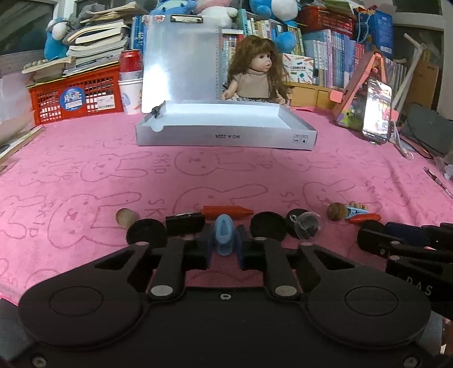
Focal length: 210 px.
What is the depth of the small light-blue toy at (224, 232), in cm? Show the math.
Real size ≈ 2.8 cm
Opposite edges: (224, 214), (226, 255)
Size in pixels = √((226 - 224)² + (255 - 214)²) = 41 px
Depth = focal length × real size / size in pixels = 210 × 2.8 / 41 = 14.3 cm
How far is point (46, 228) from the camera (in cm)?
15.3
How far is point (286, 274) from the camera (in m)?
0.068
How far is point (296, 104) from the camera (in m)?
0.656
